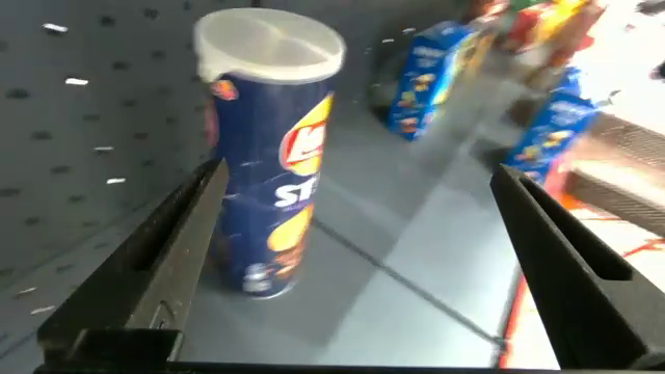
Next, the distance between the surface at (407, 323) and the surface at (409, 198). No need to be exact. about 6 inches
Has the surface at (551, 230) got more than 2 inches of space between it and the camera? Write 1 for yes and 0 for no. 1
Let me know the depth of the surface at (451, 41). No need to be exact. about 16 inches
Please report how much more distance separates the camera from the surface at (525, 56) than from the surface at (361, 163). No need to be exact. about 16 inches
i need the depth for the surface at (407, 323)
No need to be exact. about 11 inches
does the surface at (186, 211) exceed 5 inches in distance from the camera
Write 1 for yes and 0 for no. 0
